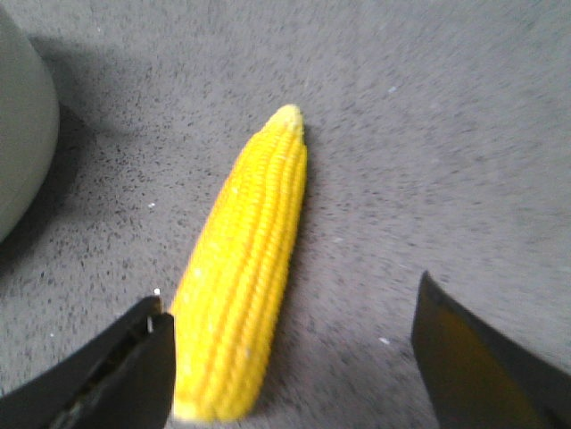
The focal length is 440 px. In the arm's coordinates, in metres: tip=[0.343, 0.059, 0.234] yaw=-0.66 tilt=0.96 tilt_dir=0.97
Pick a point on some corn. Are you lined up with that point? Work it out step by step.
Corn: at (225, 308)
Going straight down, the gripper lands at: (316, 408)
Error right in the picture ≈ -0.036 m
Error up in the picture ≈ 0.034 m
Picture right, in the arm's axes = (cos(yaw), sin(yaw)) = (cos(-0.66), sin(-0.66)) = (0.790, -0.613)
Picture up, in the arm's axes = (-sin(yaw), cos(yaw)) = (0.613, 0.790)
Move = error right × picture right + error up × picture up = -0.036 × (0.790, -0.613) + 0.034 × (0.613, 0.790) = (-0.008, 0.049) m
Goal = tip + move = (0.343, 0.059) + (-0.008, 0.049) = (0.335, 0.108) m
Length of the move = √((-0.008)² + 0.049²) = 0.050 m
Lined up (within 0.02 m)? 0.050 ≥ 0.02, so no
